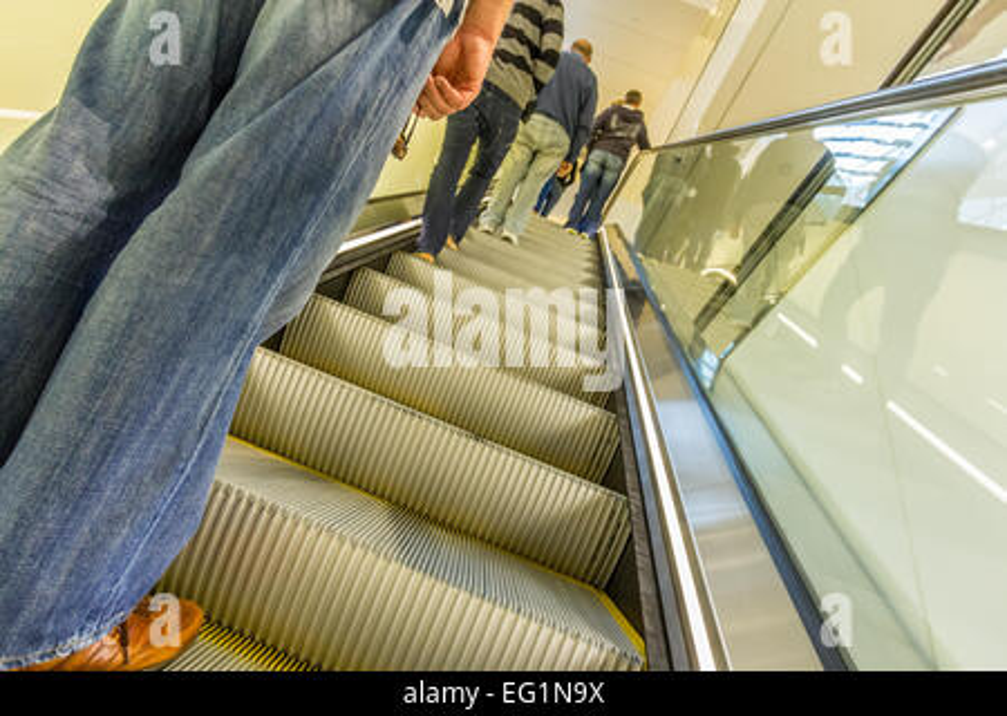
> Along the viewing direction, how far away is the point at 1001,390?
89.5 cm
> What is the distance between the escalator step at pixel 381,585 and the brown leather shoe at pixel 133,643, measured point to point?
32.3 cm
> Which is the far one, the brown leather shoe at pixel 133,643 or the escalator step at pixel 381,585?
The escalator step
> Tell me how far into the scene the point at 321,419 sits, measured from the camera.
132.4 cm
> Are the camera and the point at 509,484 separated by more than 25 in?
Yes
